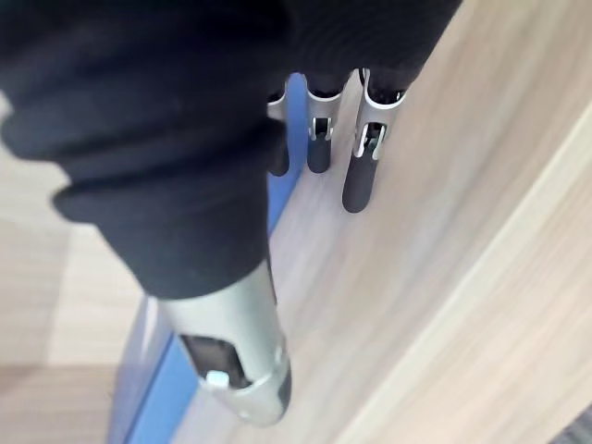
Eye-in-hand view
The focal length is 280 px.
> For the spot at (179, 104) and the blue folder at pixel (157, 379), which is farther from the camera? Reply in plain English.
Given the spot at (179, 104) and the blue folder at pixel (157, 379), the farther one from the lens is the blue folder at pixel (157, 379).
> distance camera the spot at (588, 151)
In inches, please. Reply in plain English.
The z-distance from the camera to the spot at (588, 151) is 2.9 inches.
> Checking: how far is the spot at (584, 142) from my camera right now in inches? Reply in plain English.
Relative to the camera, the spot at (584, 142) sits at a depth of 2.8 inches.
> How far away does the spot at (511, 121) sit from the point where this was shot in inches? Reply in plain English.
The depth of the spot at (511, 121) is 3.2 inches.
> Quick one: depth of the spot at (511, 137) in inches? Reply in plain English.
The distance from the camera to the spot at (511, 137) comes out to 3.2 inches.
